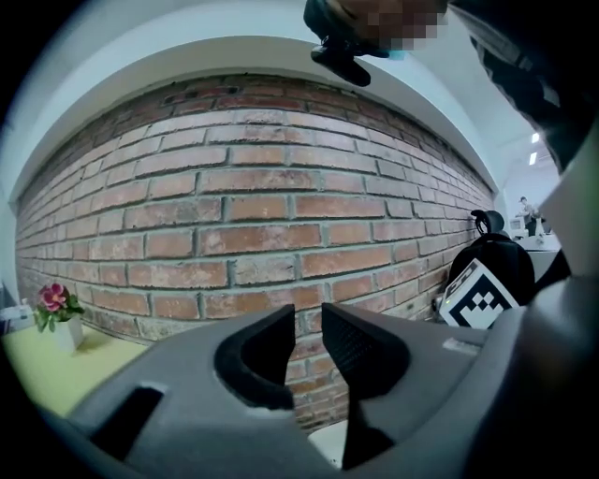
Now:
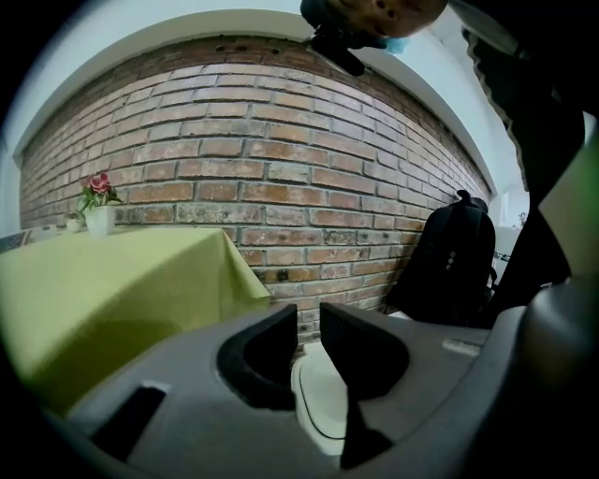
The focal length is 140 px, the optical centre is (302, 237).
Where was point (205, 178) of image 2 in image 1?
[157, 289]
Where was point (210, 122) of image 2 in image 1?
[151, 207]
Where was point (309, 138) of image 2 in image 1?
[289, 210]
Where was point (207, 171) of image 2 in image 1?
[157, 280]
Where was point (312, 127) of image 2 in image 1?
[291, 191]
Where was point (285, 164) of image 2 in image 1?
[259, 258]
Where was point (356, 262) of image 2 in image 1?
hidden
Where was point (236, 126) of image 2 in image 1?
[182, 210]
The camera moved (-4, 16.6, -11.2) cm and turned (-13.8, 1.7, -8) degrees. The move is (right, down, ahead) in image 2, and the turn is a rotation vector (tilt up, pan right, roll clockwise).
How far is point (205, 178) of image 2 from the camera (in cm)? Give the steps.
In image 1: (157, 289)
Lens distortion: too large to triangulate
Depth by eye ≈ 30.4 cm
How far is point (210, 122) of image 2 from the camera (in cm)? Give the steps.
In image 1: (151, 207)
Lens distortion: too large to triangulate
Depth by eye ≈ 27.4 cm
